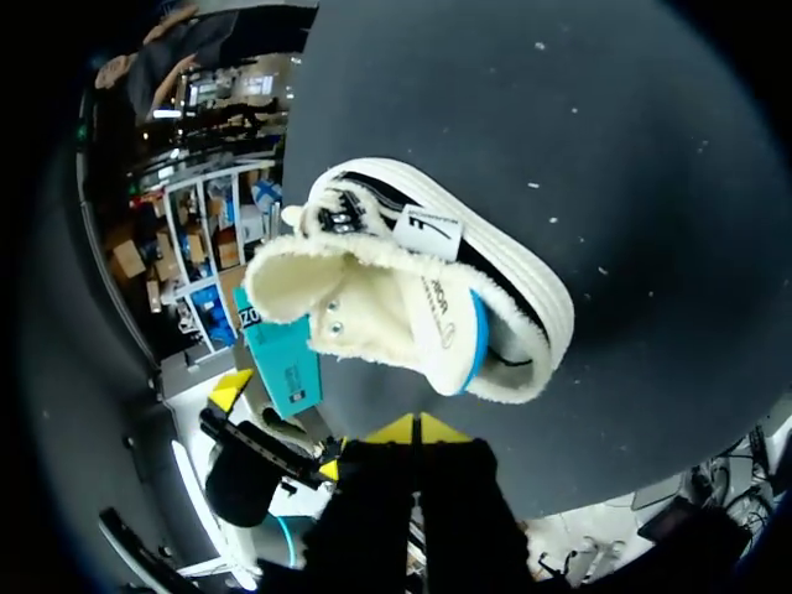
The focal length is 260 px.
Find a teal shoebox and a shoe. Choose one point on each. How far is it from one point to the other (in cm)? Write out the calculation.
Teal shoebox: pixel (287, 364), depth ≈ 52.6 cm
Shoe: pixel (483, 322), depth ≈ 11.2 cm
Gap across the image ≈ 32.8 cm
Depth gap = 52.6 - 11.2 = 41.4 cm
Distance = √(gap across the image² + depth gap²) = √(32.8² + 41.4²) = 52.8 cm
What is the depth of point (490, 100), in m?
0.117
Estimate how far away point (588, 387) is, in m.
0.136
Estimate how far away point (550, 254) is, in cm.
13.3
